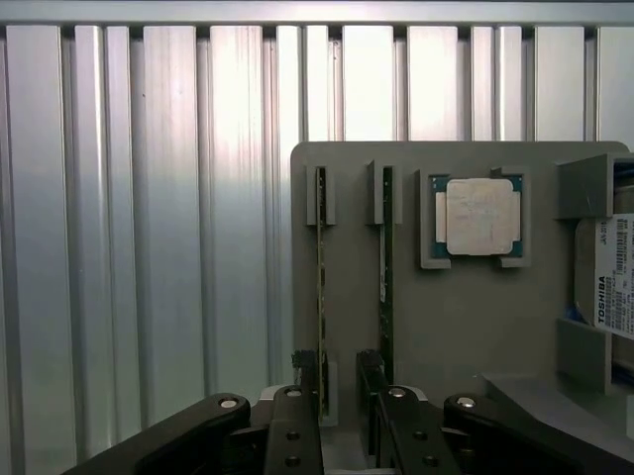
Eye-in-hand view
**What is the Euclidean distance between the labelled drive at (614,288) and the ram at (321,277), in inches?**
The 3D distance between the labelled drive at (614,288) and the ram at (321,277) comes to 6.0 inches.

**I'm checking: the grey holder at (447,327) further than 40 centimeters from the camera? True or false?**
False

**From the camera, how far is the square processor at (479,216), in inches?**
The square processor at (479,216) lies at roughly 8.6 inches from the camera.

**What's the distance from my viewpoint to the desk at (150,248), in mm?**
Along the camera's viewing axis, the desk at (150,248) is 236 millimeters out.

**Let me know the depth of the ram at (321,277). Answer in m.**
Looking through the camera, the ram at (321,277) is about 0.214 meters away.

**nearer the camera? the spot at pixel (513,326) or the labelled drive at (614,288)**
When the spot at pixel (513,326) and the labelled drive at (614,288) are compared by distance to the camera, the closer is the labelled drive at (614,288).

